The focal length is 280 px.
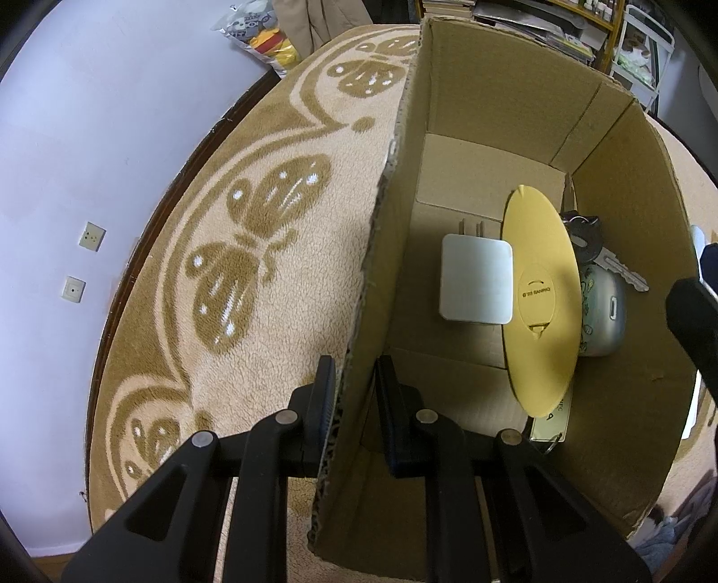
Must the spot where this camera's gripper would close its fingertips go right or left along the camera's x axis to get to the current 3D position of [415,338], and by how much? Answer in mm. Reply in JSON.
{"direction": "right", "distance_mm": 38}

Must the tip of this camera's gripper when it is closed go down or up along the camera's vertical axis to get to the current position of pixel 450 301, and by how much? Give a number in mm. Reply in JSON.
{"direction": "up", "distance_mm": 30}

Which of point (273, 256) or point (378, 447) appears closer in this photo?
point (378, 447)

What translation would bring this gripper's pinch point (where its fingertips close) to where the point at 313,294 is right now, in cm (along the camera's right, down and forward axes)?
(-3.0, -3.4, 6.8)

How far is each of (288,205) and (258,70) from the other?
111.0 cm

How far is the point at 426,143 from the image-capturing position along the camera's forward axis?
191 millimetres

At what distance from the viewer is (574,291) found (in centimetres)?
11.7

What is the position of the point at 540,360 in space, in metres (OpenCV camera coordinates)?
(0.105, 0.038, 0.128)

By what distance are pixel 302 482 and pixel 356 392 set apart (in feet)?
0.472

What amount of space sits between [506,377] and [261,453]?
15.1 cm

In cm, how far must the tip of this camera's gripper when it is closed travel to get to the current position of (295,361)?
7.3

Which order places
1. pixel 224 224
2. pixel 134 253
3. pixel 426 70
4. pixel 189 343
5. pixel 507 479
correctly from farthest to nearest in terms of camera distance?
pixel 134 253
pixel 224 224
pixel 189 343
pixel 426 70
pixel 507 479

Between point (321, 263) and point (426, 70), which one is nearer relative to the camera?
point (426, 70)

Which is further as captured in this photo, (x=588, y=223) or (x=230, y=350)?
(x=230, y=350)

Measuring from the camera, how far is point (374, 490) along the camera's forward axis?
0.148 m

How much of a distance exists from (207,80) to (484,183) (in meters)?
1.090

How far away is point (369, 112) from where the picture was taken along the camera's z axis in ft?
0.774

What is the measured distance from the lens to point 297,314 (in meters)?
0.198

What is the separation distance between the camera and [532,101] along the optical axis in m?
0.121

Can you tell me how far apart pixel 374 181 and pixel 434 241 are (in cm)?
7.4

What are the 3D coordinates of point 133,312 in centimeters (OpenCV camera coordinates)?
(-26.6, 2.4, 25.5)

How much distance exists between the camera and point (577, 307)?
114 millimetres

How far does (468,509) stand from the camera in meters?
0.043

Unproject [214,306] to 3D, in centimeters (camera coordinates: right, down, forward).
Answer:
(-12.3, 1.2, 22.2)

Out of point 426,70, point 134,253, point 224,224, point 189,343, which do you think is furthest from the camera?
point 134,253

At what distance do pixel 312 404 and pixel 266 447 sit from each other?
2.4cm

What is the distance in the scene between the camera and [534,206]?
14.5 centimetres
